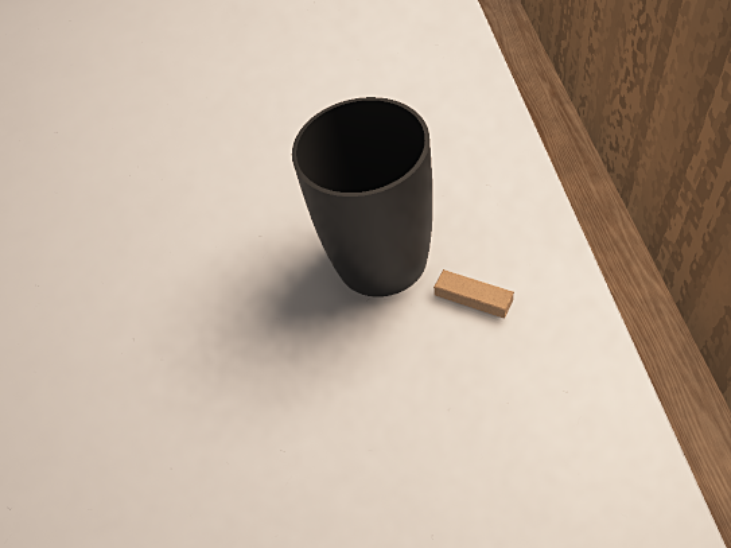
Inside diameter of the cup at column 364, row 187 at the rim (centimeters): 8.8
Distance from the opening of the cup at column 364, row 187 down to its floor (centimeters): 12.2
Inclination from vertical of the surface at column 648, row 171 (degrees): 0
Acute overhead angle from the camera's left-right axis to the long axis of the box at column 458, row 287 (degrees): 27
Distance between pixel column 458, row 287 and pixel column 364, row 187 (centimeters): 11.3
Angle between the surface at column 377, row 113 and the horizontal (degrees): 90
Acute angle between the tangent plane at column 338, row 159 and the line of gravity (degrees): 2
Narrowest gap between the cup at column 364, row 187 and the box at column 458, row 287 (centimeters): 1.5
